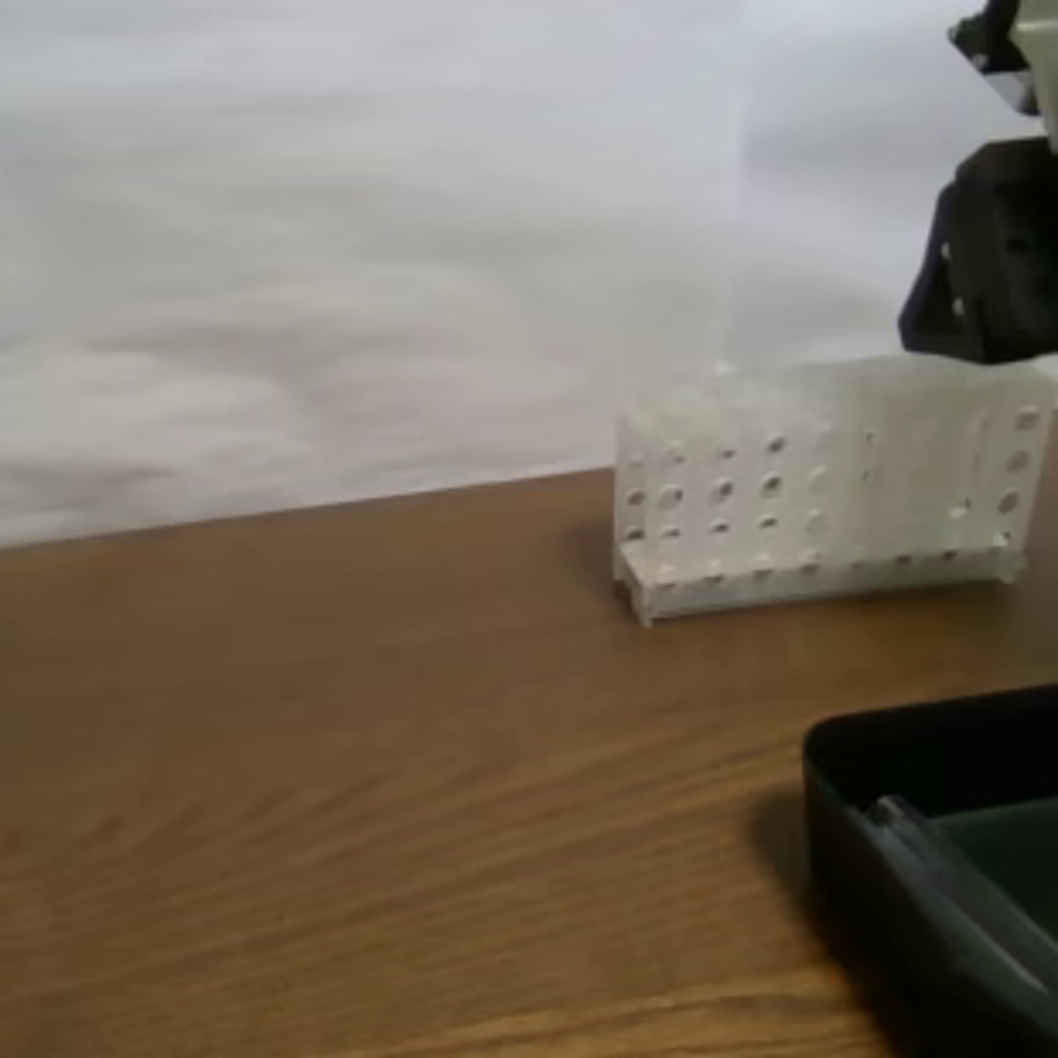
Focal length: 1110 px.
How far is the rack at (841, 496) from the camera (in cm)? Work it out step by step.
True size: about 18.6 cm
Edges: (611, 505), (1042, 456)
Size in the image = sqrt((1042 - 611)^2 + (505 - 456)^2) = 434 px
Depth = focal length * true size / size in the image = 1110 * 18.6 / 434 = 47.6 cm
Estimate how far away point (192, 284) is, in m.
0.576
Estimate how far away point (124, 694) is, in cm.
48.2
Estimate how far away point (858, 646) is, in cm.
46.8
